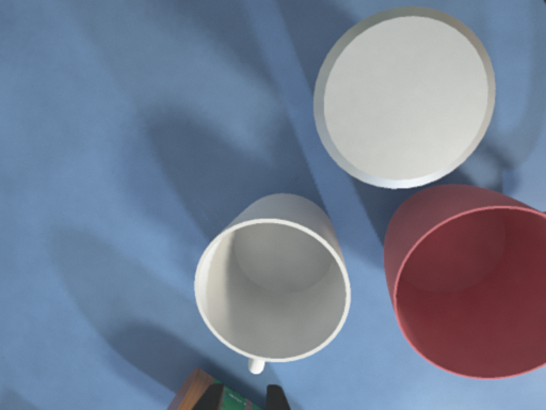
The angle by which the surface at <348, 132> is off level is 0 degrees.
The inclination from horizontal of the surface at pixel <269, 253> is 0 degrees.
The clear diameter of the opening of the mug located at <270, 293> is 8.2 cm.
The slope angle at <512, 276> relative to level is 81 degrees.
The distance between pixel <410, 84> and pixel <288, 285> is 18.8 cm.
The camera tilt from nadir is 17 degrees.
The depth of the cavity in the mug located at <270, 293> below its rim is 7.2 cm.
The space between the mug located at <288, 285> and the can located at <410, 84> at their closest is 4.0 cm.
